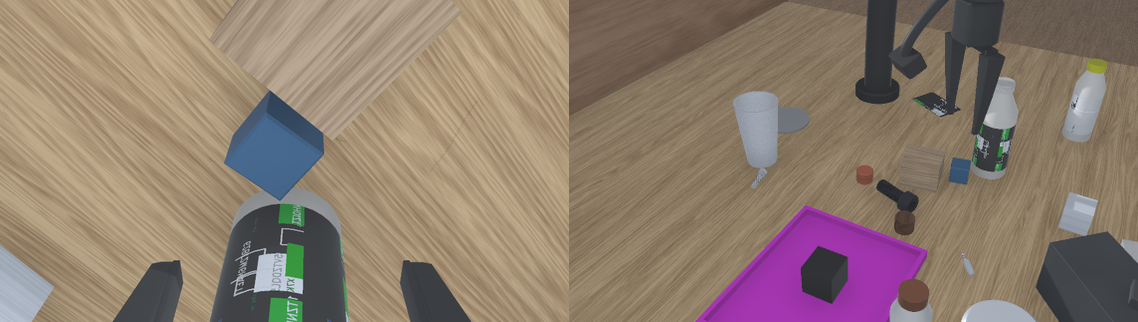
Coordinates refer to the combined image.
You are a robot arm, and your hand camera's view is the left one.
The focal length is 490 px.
If I'm looking through this camera, how far away is the block @ (274, 147)? No need to be exact.
Answer:
~19 centimetres
What's the depth of the spot at (34, 129) in this frame? No need to be exact.
Answer:
~23 centimetres
Which one's further back, the spot at (322, 256) or the spot at (11, 153)?
Answer:
the spot at (11, 153)
What depth would a depth sensor at the camera report for the spot at (447, 25)? No need to be exact.
Answer:
~15 centimetres
